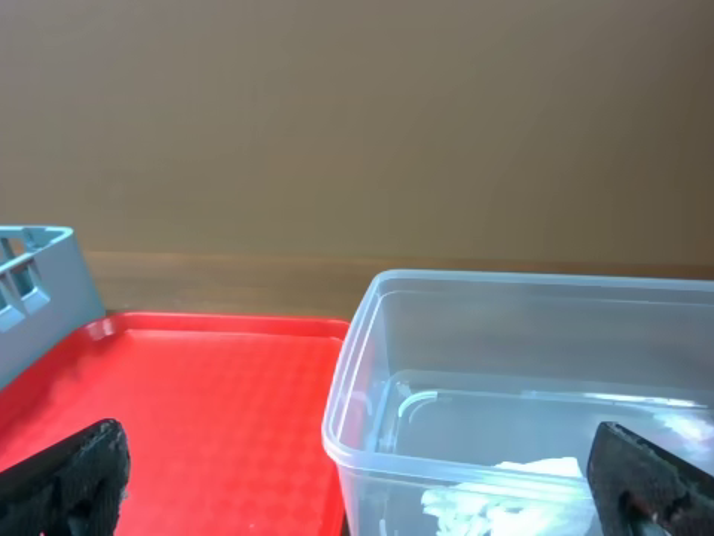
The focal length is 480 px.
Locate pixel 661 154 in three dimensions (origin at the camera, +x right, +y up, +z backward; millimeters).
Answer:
(332, 124, -521)

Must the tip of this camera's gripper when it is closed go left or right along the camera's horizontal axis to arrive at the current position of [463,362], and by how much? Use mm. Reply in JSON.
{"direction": "right", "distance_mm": 81}

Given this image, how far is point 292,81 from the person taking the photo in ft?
1.834

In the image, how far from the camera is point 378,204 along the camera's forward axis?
60.5cm

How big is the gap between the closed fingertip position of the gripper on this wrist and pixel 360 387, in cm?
17.8

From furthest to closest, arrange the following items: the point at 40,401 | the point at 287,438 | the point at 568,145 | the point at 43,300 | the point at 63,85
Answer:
the point at 63,85 → the point at 568,145 → the point at 43,300 → the point at 40,401 → the point at 287,438

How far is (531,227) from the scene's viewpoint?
22.93 inches

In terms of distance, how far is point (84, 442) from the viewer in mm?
81

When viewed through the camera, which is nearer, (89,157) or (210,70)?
(210,70)

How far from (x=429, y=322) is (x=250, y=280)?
29.2 cm

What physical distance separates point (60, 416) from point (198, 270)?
26.8 cm

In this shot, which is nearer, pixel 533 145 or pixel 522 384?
pixel 522 384

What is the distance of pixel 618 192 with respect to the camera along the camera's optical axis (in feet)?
1.795

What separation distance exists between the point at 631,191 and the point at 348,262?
0.339 m

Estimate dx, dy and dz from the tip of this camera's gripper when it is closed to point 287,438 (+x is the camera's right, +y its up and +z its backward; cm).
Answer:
(-4.9, -8.7, -24.9)

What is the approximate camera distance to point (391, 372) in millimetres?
373

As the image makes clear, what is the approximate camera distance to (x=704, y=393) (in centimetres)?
33.7

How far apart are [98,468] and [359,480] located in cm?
16.0

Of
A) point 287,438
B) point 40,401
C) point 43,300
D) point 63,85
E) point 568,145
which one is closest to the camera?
point 287,438

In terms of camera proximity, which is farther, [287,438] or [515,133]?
[515,133]

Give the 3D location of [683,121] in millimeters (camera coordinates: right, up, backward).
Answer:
(346, 155, -504)

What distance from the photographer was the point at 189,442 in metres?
0.345

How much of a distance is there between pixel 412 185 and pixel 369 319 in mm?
321

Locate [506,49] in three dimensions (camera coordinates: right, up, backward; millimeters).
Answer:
(158, 230, -506)

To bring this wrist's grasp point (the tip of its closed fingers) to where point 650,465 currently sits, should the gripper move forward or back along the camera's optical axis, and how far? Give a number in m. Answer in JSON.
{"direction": "back", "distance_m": 0.019}

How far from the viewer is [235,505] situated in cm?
29.5

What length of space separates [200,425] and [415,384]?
165 millimetres
